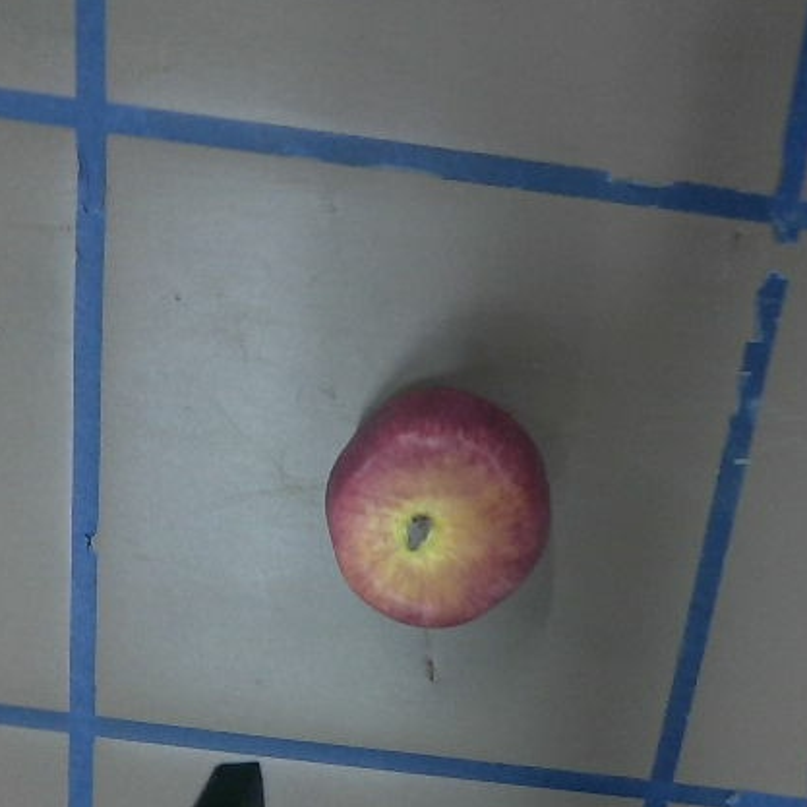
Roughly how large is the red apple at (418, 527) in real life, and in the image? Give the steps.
Physical span ~ 7.5 cm
Edges: (355, 591), (519, 427)
Span in the image = sqrt((519 - 355)**2 + (591 - 427)**2) = 232 px
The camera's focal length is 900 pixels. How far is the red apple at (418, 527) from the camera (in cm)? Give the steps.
Distance = focal length * physical span / span in the image = 900 * 7.5 / 232 = 29.1 cm
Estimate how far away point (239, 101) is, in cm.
30.0
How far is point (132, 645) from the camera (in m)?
0.36
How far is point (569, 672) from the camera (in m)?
0.36
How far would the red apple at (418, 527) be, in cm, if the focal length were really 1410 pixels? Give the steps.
Distance = focal length * physical span / span in the image = 1410 * 7.5 / 232 = 45.6 cm
